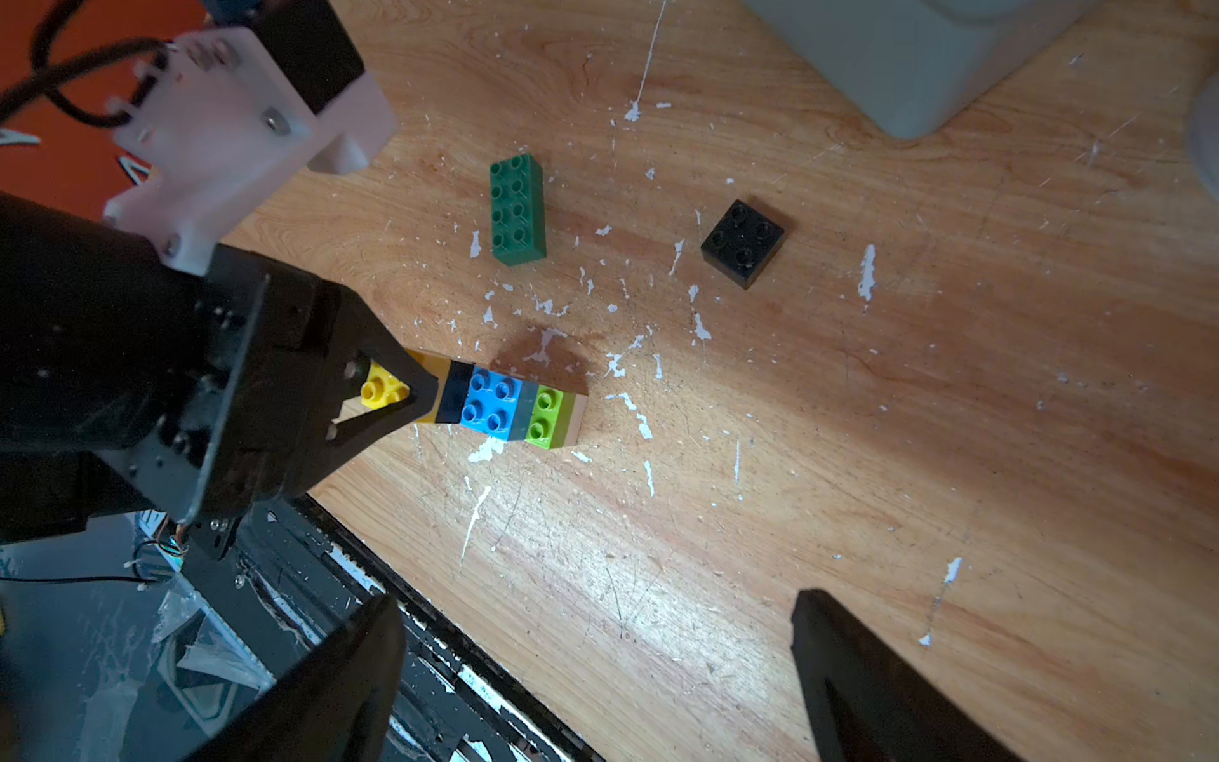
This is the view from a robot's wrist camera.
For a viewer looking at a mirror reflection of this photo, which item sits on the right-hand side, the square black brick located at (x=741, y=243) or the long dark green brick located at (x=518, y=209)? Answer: the long dark green brick
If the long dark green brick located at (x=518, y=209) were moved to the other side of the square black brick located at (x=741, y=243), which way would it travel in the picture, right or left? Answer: right
